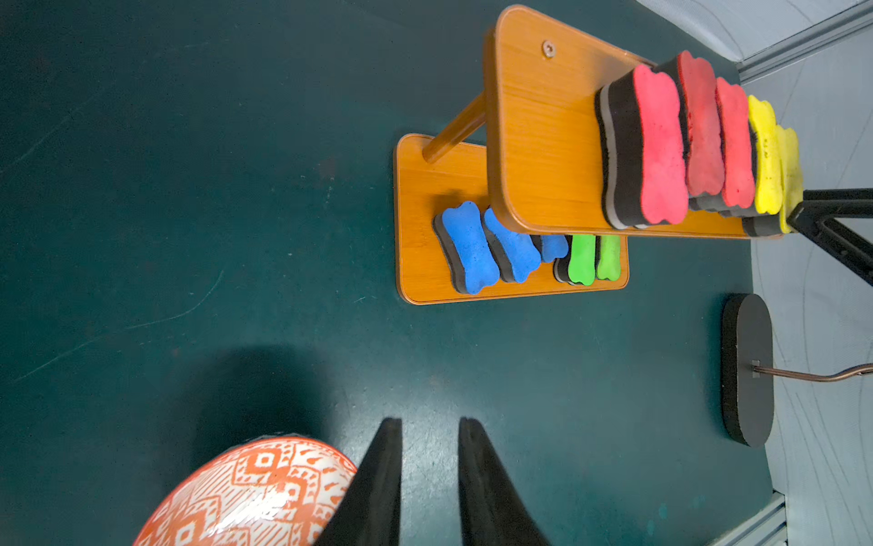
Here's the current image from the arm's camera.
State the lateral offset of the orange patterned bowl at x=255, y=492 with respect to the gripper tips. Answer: 11.3 cm left
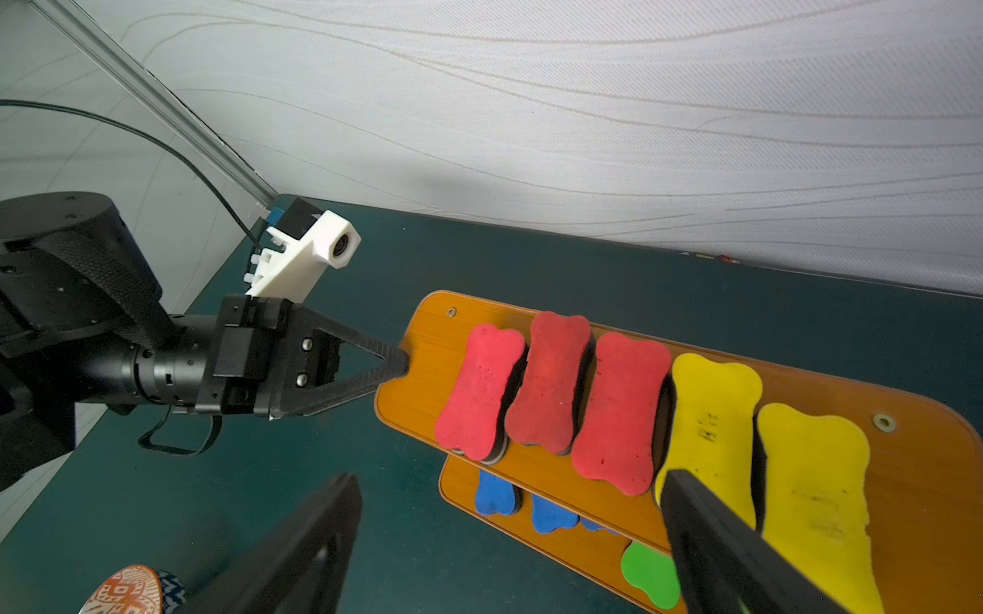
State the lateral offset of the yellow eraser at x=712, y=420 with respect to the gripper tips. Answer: 9.2 cm right
